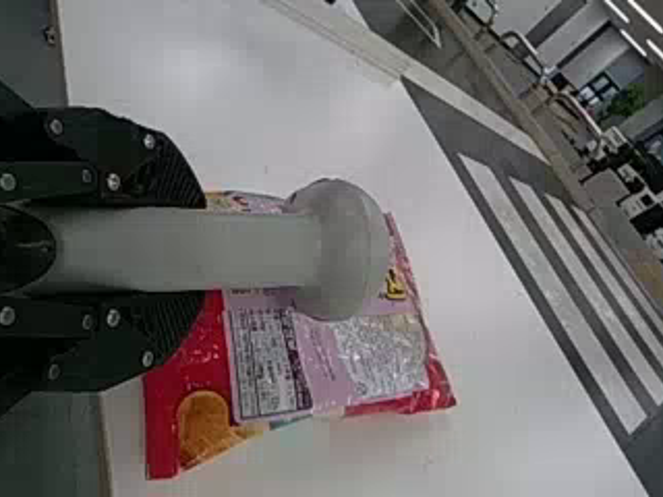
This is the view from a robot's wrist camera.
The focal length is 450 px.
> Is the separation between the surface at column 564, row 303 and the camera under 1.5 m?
No.
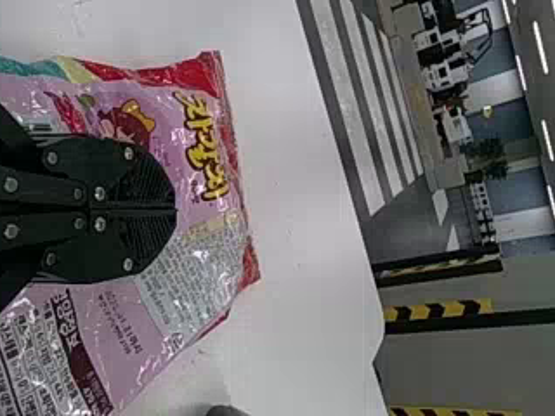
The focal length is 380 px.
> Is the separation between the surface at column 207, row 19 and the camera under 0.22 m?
No.
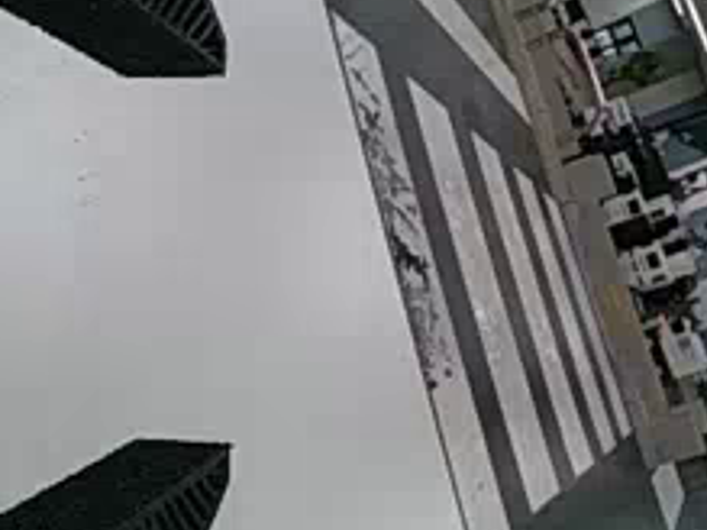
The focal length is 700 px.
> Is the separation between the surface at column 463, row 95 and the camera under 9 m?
Yes.
